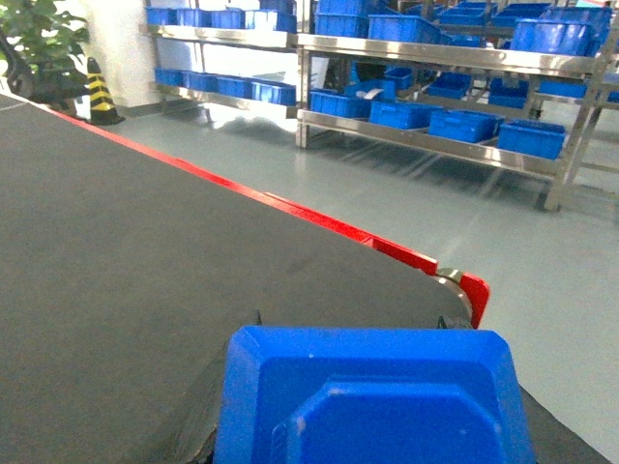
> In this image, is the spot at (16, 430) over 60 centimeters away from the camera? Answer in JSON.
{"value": false}
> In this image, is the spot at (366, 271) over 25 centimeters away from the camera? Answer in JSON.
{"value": true}
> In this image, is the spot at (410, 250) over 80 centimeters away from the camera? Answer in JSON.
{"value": false}
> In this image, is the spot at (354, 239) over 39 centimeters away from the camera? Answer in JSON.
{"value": true}
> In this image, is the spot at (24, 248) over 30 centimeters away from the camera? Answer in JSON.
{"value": true}
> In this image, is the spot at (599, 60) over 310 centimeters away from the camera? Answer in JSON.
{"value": false}
